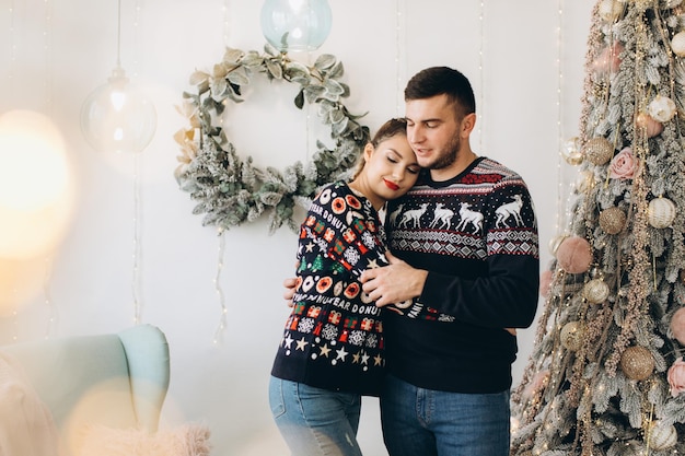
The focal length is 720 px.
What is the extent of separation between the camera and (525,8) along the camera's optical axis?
2.78 metres

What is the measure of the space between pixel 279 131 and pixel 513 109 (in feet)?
3.01

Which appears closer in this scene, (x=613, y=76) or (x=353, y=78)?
(x=613, y=76)

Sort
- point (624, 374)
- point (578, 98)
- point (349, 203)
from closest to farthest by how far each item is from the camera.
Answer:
point (349, 203) → point (624, 374) → point (578, 98)

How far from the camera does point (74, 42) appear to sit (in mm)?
2891

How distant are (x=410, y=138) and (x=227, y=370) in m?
1.56

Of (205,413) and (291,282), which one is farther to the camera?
(205,413)

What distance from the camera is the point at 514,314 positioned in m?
1.57

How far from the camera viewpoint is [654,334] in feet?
7.04

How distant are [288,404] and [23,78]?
1979 mm

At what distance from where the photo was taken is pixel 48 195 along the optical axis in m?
2.86

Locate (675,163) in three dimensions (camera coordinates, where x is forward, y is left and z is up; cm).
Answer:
(210, -97, 19)

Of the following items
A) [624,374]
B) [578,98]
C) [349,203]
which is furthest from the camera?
[578,98]

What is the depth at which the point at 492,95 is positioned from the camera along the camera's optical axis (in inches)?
110

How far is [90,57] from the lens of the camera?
2898 millimetres

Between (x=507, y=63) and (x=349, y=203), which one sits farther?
(x=507, y=63)

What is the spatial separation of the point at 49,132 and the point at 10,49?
366mm

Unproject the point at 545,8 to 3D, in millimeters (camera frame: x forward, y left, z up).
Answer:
(2762, -779, 845)

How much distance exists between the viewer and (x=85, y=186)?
2.91m

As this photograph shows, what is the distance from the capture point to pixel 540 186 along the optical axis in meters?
2.78

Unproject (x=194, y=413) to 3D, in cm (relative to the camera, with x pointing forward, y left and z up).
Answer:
(290, 60, -75)

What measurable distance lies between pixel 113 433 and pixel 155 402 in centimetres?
20

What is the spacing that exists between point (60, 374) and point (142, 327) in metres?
0.32
